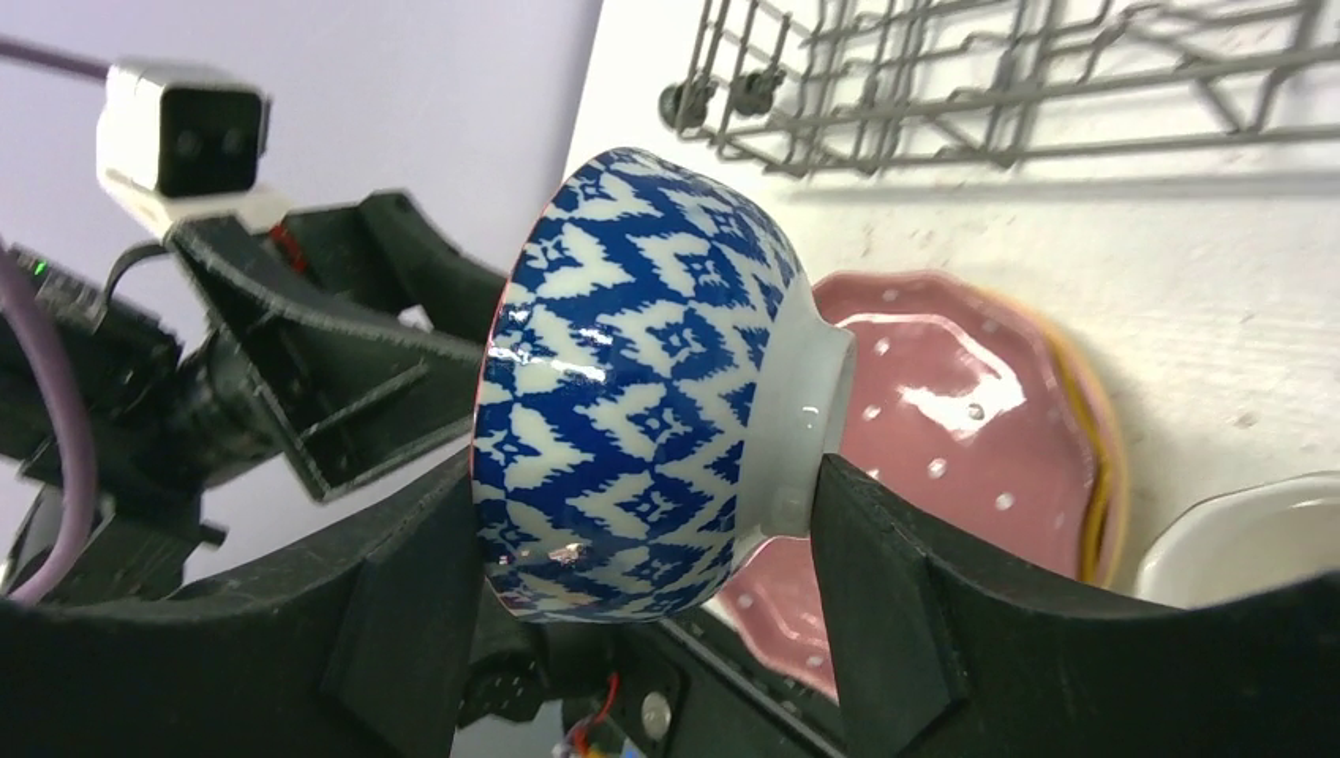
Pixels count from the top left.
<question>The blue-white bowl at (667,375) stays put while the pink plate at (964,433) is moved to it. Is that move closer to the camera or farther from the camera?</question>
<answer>closer</answer>
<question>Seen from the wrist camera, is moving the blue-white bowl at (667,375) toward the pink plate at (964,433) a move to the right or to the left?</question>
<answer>right</answer>
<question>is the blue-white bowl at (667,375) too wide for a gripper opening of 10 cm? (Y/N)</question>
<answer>N</answer>
